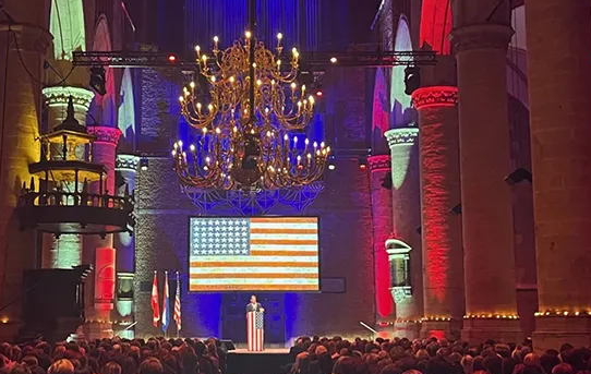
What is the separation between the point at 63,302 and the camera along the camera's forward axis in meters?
15.6

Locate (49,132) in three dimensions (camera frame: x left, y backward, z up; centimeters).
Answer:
(441, -1663, 98)

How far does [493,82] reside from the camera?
15.8 m

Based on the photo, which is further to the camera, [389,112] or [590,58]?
[389,112]

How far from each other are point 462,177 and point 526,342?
3.54m

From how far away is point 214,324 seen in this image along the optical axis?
95.7 feet

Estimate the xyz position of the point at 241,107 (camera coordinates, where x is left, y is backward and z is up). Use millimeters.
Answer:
(968, -16728, 1427)

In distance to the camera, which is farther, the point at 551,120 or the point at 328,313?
the point at 328,313

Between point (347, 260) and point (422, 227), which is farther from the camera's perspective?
point (347, 260)

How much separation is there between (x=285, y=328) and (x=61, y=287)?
1467 cm

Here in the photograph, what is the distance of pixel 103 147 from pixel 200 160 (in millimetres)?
3885

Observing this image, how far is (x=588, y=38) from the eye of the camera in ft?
38.1

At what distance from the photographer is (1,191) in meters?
15.4

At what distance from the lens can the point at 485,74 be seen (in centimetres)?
1582

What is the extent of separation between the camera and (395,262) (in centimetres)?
2291

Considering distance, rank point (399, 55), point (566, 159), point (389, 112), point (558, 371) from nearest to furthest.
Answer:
point (558, 371), point (566, 159), point (399, 55), point (389, 112)

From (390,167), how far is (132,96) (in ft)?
27.7

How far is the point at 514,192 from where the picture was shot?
27309 millimetres

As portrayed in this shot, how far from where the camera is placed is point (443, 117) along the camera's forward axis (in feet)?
62.6

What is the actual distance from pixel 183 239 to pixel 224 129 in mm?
11999

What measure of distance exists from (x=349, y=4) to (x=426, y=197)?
12747 millimetres

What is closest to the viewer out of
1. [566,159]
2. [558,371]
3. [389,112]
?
[558,371]

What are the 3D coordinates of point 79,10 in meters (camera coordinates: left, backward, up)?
(4.71, -20.14, 3.84)
